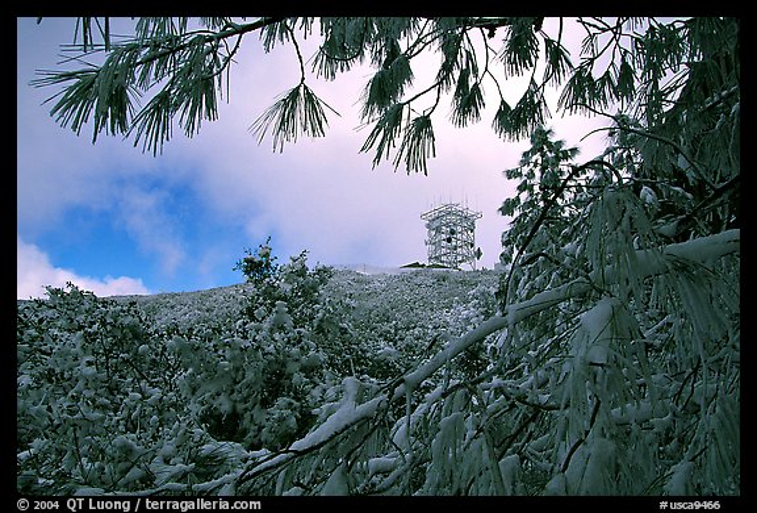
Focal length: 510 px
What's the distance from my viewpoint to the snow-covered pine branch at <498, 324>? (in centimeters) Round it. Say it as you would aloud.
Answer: one hundred eighty-six centimetres
